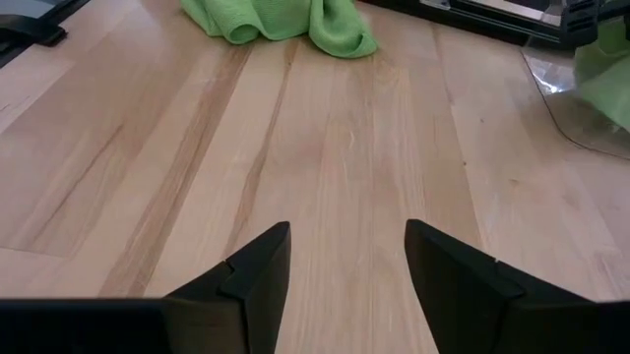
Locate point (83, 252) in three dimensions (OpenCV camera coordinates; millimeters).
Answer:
(-141, 45, 191)

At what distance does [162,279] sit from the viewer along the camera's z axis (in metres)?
0.191

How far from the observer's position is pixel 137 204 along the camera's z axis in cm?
21.7

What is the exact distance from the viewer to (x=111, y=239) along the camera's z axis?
0.199m

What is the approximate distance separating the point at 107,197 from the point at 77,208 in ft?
0.060

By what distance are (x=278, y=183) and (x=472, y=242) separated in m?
0.164

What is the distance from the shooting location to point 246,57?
34.3 cm

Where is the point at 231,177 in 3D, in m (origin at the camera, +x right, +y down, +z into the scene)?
(-0.065, -0.001, 0.246)

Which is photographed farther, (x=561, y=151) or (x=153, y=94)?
(x=561, y=151)

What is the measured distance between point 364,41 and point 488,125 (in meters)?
0.174

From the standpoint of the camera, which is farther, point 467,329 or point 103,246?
point 103,246

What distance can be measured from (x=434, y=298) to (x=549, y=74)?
1.741ft

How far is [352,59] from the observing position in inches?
15.17

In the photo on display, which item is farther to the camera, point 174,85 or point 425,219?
point 174,85

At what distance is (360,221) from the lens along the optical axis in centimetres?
24.6

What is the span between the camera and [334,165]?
0.276 meters

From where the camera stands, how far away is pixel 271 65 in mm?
344
